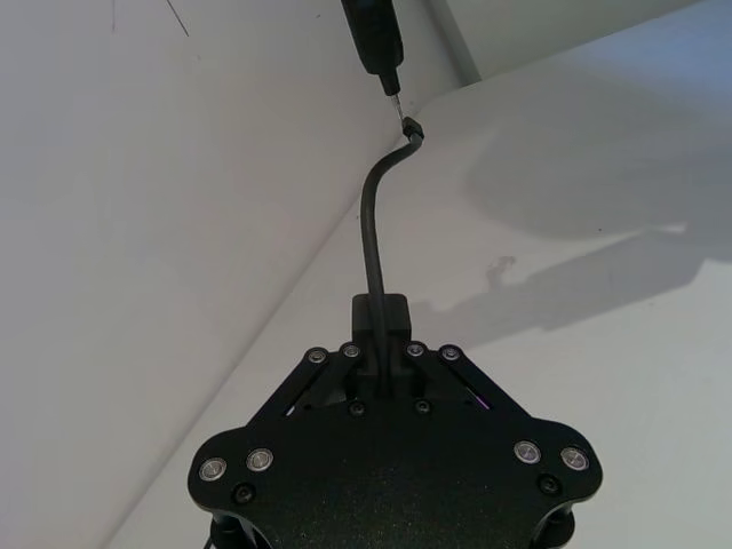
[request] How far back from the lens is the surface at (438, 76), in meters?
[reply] 1.006 m
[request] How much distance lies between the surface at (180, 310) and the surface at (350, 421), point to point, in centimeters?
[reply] 44.7 cm
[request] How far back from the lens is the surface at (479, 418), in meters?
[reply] 0.120 m
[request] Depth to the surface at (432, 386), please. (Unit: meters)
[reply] 0.147 m
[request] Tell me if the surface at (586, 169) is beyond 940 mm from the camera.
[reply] No
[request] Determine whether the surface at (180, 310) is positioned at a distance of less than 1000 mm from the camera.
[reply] Yes
